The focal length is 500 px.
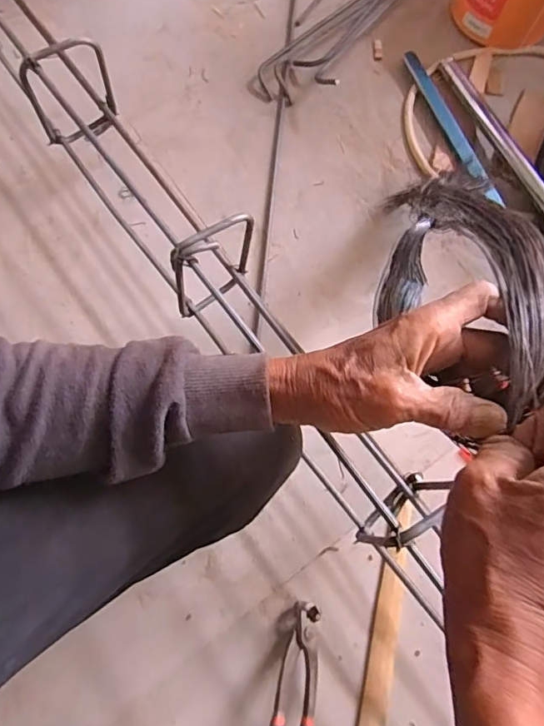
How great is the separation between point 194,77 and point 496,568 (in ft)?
2.33

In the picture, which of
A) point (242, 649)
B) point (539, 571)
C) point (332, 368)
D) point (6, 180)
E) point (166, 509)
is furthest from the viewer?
point (6, 180)

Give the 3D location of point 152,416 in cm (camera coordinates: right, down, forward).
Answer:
(-7.0, 2.9, 29.6)

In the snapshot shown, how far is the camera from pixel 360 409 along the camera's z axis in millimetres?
284

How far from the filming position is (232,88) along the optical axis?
681 mm

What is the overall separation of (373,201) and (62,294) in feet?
1.39

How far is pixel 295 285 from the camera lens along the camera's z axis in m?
0.63

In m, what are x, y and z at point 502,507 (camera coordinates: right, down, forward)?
(0.102, 0.062, 0.230)

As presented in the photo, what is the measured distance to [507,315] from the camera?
0.953ft

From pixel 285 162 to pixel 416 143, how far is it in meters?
0.18

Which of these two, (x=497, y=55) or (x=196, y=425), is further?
(x=497, y=55)

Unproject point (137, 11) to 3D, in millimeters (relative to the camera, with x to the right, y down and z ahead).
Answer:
(-204, -535, 699)

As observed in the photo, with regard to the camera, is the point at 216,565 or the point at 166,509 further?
the point at 216,565

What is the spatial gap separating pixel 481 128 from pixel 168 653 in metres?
0.75

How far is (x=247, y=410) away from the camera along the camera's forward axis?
30.4 centimetres

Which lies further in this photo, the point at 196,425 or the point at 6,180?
the point at 6,180

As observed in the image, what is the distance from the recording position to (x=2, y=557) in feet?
1.05

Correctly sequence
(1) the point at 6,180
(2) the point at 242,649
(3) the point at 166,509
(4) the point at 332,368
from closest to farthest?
(4) the point at 332,368
(3) the point at 166,509
(2) the point at 242,649
(1) the point at 6,180

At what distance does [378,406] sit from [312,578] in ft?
1.18

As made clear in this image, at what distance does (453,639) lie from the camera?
22.7 centimetres

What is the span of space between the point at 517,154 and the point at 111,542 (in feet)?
2.17

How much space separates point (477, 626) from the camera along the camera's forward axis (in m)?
0.22

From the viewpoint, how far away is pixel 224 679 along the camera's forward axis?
1.823ft
